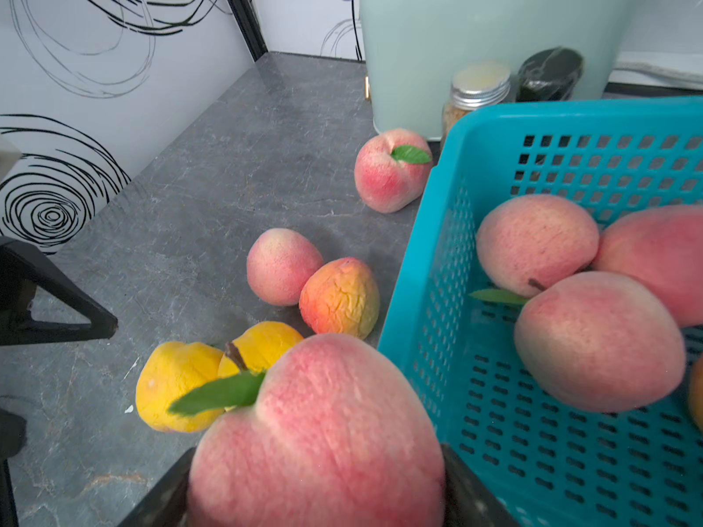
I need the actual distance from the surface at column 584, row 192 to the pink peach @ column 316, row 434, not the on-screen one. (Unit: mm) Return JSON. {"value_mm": 271}
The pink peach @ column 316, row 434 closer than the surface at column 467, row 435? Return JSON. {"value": true}
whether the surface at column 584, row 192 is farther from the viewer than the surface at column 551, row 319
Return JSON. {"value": true}
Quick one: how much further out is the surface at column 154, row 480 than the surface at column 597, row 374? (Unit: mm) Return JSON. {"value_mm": 79}
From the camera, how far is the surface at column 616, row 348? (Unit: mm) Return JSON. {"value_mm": 171}
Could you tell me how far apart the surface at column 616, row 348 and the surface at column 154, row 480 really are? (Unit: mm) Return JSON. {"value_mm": 360}
